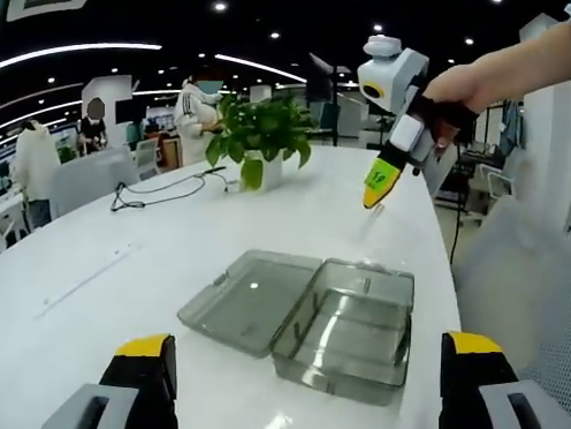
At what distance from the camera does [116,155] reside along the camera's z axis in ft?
3.134

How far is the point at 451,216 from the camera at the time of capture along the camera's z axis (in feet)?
7.735

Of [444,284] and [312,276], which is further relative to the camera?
[444,284]

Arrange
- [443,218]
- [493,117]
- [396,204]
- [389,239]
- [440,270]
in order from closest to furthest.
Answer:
[440,270] < [389,239] < [396,204] < [443,218] < [493,117]

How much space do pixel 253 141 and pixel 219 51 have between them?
4998 mm

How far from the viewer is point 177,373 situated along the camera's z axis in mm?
193

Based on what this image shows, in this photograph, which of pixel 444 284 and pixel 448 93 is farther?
pixel 444 284

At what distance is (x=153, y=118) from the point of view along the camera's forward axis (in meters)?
4.841

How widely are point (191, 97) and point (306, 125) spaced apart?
105.4cm

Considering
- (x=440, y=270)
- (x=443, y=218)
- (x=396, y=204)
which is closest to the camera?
(x=440, y=270)

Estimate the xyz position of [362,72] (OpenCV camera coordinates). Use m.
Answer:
(0.083, -0.163, 0.232)

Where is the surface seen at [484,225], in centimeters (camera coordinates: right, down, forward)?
(31.9, 1.2, 29.6)

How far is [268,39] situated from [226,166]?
4268mm

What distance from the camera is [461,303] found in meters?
0.271

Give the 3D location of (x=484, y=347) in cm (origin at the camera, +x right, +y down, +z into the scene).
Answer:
(8.5, 5.7, 6.7)

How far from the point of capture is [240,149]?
0.663m

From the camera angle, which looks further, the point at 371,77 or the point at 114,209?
the point at 114,209

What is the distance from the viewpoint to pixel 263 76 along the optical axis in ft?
16.937

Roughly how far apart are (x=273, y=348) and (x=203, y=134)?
1525mm

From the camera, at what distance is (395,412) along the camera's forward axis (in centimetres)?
14.4

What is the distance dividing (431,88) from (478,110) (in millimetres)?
67

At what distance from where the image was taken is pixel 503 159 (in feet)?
6.338

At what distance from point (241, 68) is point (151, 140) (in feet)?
11.454
